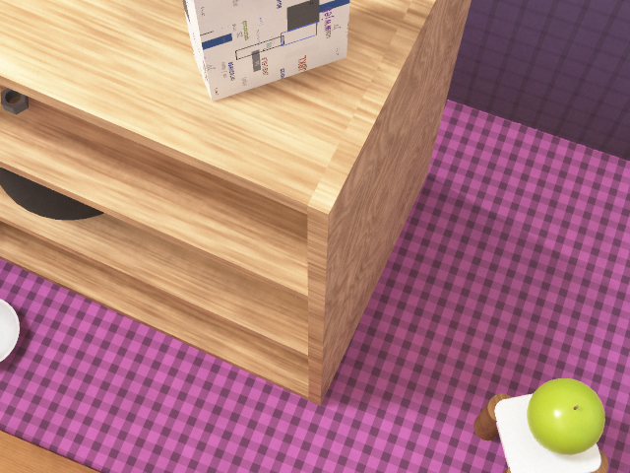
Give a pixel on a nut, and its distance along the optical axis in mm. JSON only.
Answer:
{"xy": [14, 106], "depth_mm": 755}

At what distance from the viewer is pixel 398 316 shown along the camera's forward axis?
105.0cm

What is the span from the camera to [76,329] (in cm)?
104.3

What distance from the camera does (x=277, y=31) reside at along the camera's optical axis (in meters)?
0.542

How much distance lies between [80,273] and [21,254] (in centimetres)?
7.2

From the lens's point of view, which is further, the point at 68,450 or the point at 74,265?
the point at 74,265

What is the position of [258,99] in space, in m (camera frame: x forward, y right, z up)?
(0.584, -0.035, 0.085)

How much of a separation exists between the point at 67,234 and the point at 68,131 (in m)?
0.166

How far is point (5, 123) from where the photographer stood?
0.761 m

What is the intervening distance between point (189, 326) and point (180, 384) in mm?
63

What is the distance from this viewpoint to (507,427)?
91.3cm

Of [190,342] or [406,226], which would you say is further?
[406,226]

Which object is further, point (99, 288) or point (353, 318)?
point (99, 288)

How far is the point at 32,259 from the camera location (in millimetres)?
1060

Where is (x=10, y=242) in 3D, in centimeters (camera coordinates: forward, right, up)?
(106.8, -34.6, -0.7)

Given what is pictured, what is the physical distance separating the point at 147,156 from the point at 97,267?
34.1 centimetres

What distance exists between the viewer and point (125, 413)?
3.303 ft

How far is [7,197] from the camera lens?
0.913 m
